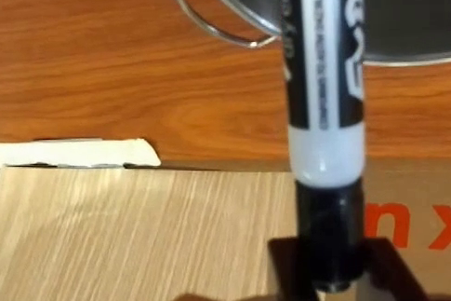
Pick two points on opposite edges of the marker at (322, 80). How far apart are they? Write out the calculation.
Actual size ≈ 1.6 cm
Edge pixels: (286, 82), (362, 78)
Size in the image = √((362 − 286)² + (82 − 78)²) = 76 px
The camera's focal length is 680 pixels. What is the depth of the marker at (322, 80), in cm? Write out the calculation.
Depth = focal length × actual size ÷ size in the image = 680 × 1.6 ÷ 76 = 14.3 cm
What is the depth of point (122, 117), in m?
0.358
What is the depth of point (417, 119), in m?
0.303
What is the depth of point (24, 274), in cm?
39.5
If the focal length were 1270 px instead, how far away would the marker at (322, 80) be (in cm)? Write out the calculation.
Depth = focal length × actual size ÷ size in the image = 1270 × 1.6 ÷ 76 = 26.7 cm
